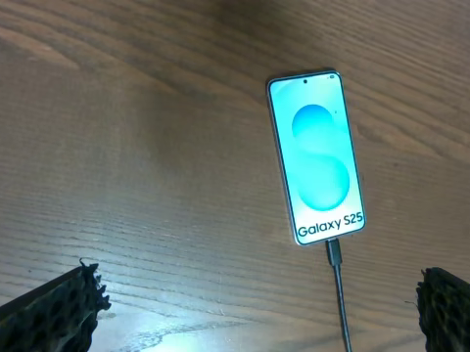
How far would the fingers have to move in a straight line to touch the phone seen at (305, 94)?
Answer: Roughly 212 mm.
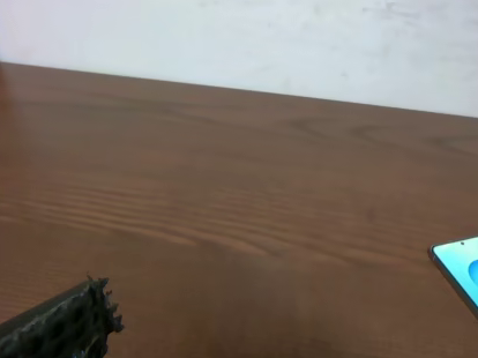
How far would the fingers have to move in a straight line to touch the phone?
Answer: Roughly 283 mm.
